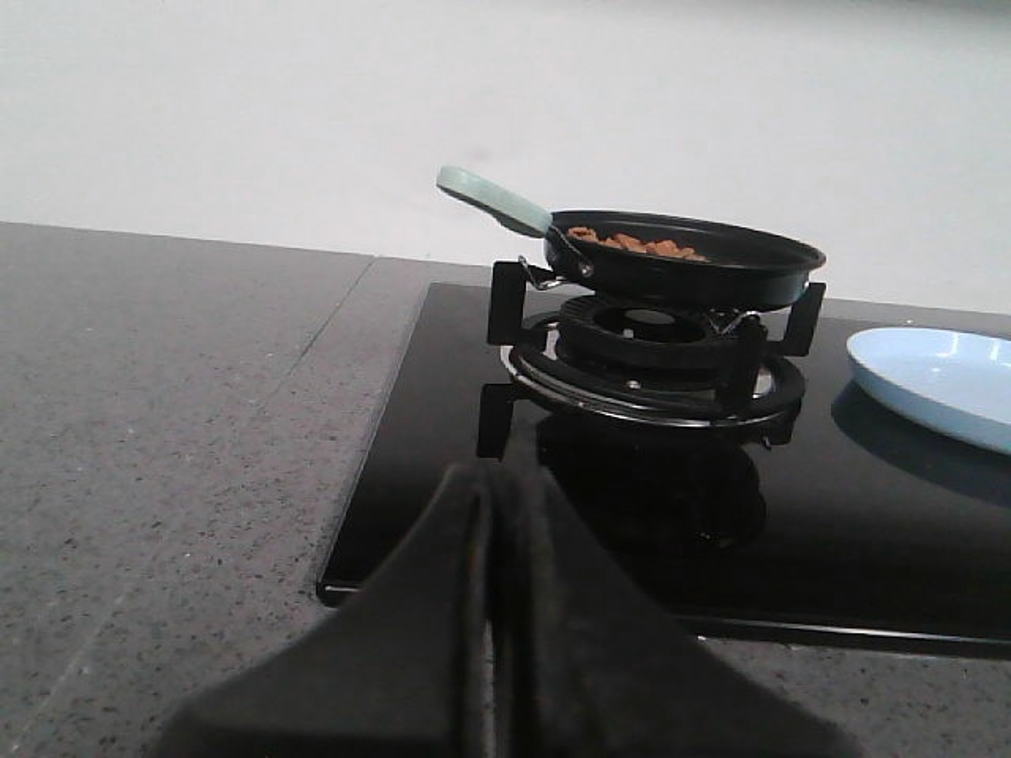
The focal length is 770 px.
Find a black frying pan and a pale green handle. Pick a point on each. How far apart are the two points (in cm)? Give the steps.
Black frying pan: pixel (687, 264), depth ≈ 37.5 cm
Pale green handle: pixel (493, 198), depth ≈ 36.3 cm
Difference in the image plane ≈ 9.8 cm
Depth difference = 37.5 - 36.3 = 1.2 cm
Distance = √(difference in the image plane² + depth difference²) = √(9.8² + 1.2²) = 9.9 cm
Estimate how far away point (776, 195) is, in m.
0.721
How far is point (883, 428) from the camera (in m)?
0.427
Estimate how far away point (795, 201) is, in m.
0.722
